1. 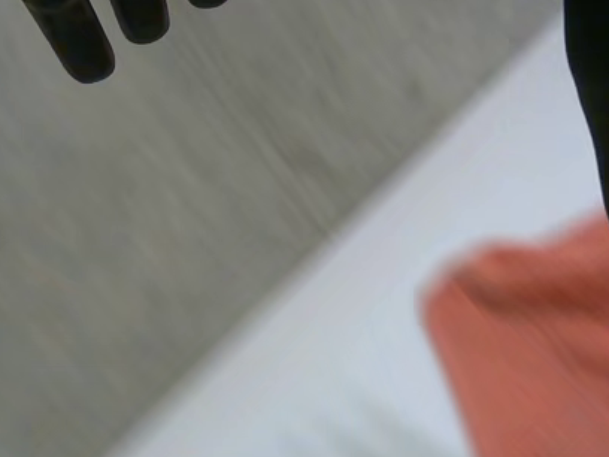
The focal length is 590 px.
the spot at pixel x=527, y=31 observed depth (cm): 78.4
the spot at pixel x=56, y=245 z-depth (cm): 60.4
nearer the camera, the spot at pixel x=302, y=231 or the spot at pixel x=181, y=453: spot at pixel x=181, y=453
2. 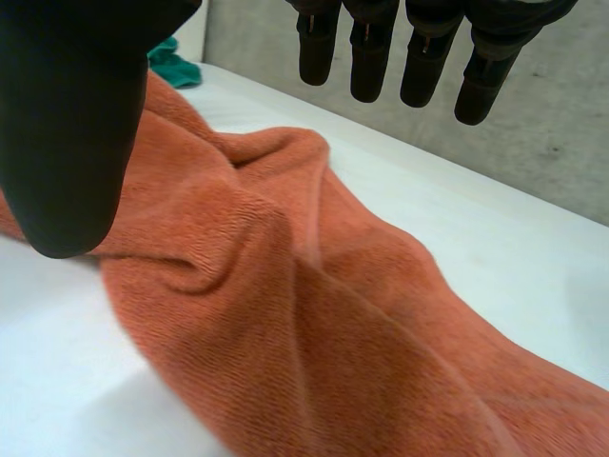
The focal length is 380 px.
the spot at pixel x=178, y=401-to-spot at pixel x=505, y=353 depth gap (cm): 6.7
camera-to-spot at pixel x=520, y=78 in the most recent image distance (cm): 56.4
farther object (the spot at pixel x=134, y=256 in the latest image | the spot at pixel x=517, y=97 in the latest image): spot at pixel x=517, y=97 in the latest image
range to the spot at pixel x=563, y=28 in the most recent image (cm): 51.4
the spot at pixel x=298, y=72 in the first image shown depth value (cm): 67.1
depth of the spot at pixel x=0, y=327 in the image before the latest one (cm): 59.1
